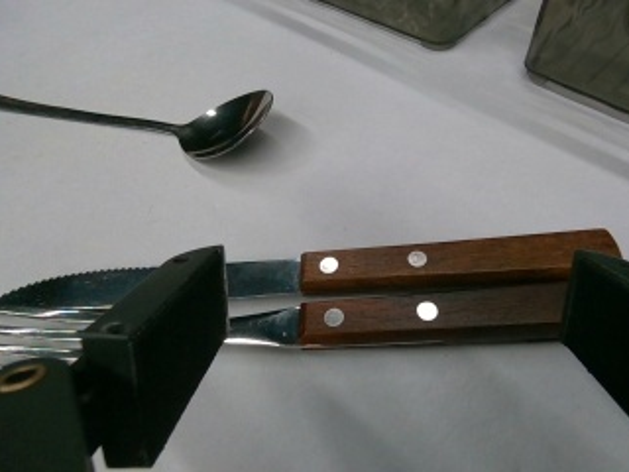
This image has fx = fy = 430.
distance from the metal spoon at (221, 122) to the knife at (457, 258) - 11cm
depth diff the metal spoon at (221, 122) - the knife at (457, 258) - 5cm
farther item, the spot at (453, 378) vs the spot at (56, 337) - the spot at (56, 337)
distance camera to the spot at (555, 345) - 12cm
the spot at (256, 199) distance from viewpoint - 17cm
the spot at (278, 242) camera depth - 15cm
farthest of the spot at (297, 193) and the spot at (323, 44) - the spot at (323, 44)
